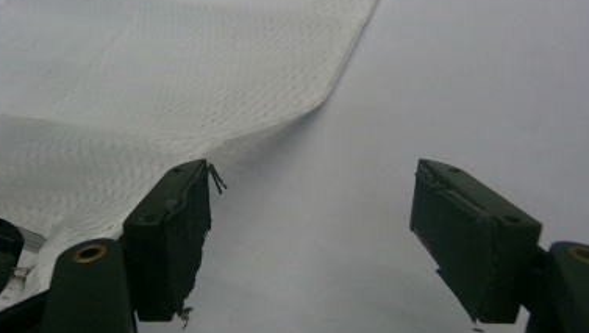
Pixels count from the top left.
In this image, the depth of the point at 27,114 is roughly 23.8 centimetres.
In this image, the depth of the point at 69,125 is roughly 22.4 centimetres.
In this image, the depth of the point at 230,161 is roughly 19.1 centimetres.
In this image, the depth of the point at 341,291 is roughly 14.8 centimetres.
